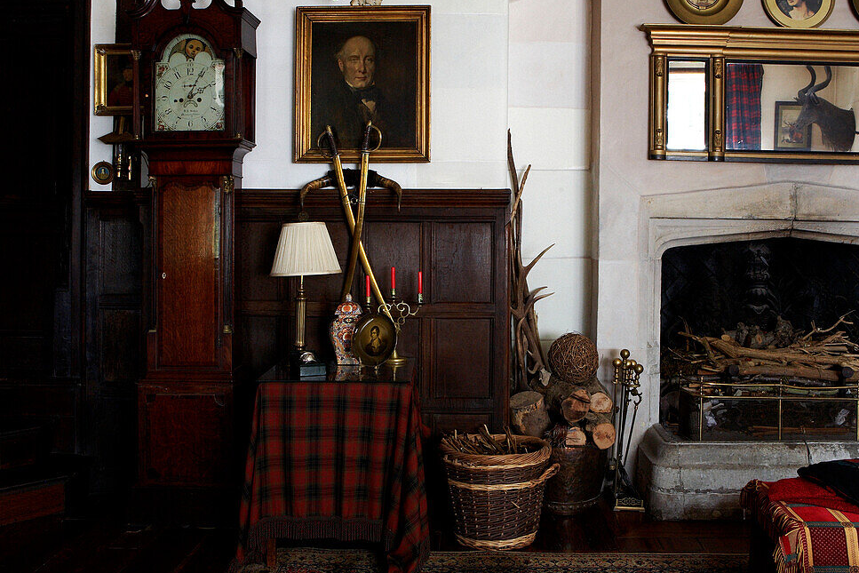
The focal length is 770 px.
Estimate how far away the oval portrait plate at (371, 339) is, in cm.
329.5
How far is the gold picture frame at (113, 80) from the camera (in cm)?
393.0
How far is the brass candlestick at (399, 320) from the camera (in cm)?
355.9
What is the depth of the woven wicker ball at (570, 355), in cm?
384.6
